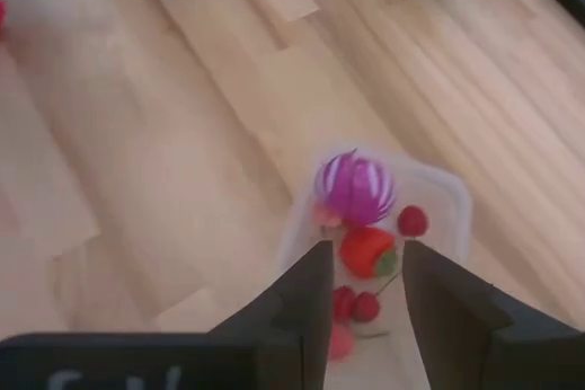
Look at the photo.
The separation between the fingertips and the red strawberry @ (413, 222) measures 0.19 meters.
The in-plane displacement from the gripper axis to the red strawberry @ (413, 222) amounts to 0.05 meters to the right and 0.07 meters down.
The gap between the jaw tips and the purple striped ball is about 0.13 meters.
